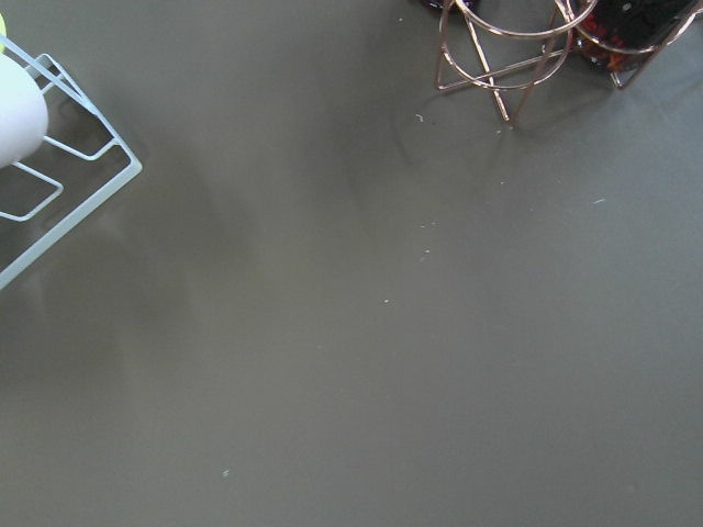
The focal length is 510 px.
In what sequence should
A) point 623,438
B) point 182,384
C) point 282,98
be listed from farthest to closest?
point 282,98 > point 182,384 > point 623,438

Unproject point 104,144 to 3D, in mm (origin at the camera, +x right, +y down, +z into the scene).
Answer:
(-202, -100, 418)

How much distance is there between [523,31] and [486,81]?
5.2cm

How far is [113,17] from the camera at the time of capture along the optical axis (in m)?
0.44

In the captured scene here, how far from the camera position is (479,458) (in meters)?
0.35

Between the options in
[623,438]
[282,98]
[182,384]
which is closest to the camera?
[623,438]

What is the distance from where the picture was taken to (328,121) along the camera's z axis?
40.7 centimetres

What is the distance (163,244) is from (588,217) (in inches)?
12.76

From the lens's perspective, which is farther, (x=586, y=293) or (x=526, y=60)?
(x=526, y=60)

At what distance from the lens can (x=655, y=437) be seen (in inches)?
13.68

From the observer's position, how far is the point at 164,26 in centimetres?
43.3

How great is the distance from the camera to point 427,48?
0.41 metres

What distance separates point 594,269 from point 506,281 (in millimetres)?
63

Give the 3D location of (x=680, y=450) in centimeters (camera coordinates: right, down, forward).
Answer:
(22.3, 12.5, 34.5)

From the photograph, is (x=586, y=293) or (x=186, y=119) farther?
(x=186, y=119)

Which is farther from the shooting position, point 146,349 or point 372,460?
point 146,349

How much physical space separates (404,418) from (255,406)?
109mm

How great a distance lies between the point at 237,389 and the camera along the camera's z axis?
379 mm

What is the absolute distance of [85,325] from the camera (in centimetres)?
39.7

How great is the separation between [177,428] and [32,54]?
0.34m

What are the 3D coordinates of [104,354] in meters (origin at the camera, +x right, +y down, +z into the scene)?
(-0.190, 0.067, 0.392)

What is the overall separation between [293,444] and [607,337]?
236 millimetres

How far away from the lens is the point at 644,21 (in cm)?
32.8
